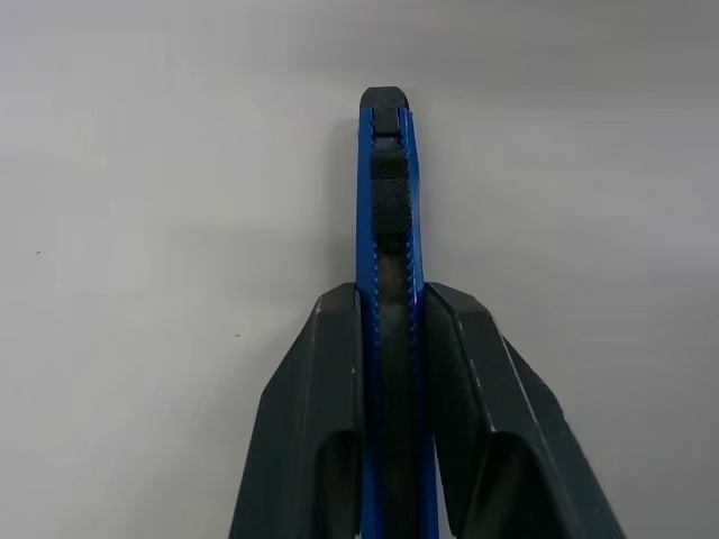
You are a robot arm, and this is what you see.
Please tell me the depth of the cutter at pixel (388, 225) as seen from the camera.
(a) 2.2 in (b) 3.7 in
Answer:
(b)
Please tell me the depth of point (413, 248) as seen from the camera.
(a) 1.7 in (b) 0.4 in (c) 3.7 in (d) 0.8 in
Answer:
(c)
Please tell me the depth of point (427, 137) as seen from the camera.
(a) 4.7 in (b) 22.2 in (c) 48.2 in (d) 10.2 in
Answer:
(a)
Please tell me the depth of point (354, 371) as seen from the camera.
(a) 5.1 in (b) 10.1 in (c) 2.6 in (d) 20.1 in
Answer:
(c)
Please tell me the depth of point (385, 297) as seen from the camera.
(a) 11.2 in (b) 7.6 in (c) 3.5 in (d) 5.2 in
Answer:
(c)
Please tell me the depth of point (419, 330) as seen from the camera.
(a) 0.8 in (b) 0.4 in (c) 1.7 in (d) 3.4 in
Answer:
(d)
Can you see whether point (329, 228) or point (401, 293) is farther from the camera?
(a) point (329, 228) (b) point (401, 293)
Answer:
(a)
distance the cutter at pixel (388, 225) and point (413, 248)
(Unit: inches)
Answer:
0.3 in
